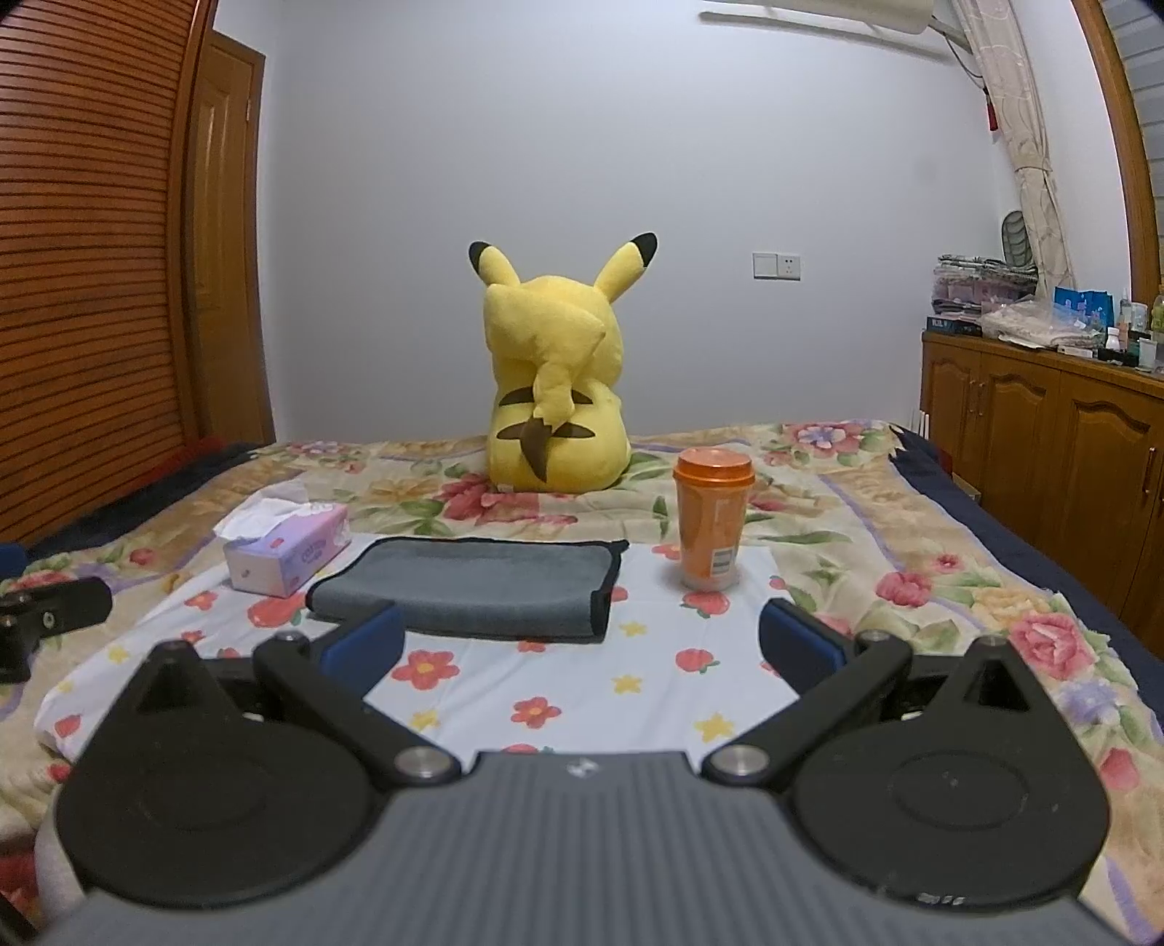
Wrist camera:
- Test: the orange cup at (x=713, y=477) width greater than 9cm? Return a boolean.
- False
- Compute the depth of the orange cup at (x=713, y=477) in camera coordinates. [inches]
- Roughly 19in.
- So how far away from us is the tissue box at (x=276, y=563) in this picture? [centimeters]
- The depth is 50cm.
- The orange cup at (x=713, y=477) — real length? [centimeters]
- Approximately 14cm.
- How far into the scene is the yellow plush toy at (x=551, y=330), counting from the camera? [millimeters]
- It's roughly 775mm from the lens.
